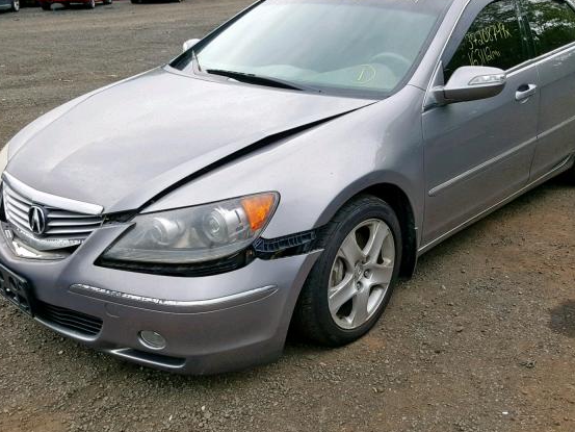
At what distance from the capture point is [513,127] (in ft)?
13.0

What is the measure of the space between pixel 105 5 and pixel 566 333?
24.1 meters

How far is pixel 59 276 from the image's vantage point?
8.72 ft

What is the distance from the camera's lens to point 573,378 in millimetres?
2944

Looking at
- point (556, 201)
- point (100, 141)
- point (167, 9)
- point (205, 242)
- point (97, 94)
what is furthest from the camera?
point (167, 9)

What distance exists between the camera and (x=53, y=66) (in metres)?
10.8

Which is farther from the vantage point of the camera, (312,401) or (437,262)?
(437,262)

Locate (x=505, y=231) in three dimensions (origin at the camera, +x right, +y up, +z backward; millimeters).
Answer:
(1428, -102, -4460)

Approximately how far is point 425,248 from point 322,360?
0.90 meters

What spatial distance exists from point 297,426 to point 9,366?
1.31 m

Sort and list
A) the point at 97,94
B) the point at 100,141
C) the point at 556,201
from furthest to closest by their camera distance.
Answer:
the point at 556,201, the point at 97,94, the point at 100,141

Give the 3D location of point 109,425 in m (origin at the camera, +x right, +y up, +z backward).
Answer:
(-0.68, -0.80, -2.67)

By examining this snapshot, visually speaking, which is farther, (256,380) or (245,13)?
(245,13)

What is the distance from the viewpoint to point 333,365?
3027 millimetres

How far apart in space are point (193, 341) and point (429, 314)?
1.37 metres

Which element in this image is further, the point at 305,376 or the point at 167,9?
the point at 167,9

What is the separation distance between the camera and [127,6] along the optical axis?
24031mm

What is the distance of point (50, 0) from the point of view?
21.9 metres

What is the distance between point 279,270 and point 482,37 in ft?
6.61

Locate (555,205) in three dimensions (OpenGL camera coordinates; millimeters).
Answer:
(1936, 75, -4911)

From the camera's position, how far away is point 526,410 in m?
2.74

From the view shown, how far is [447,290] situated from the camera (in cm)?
371

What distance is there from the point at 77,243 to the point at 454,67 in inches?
82.7
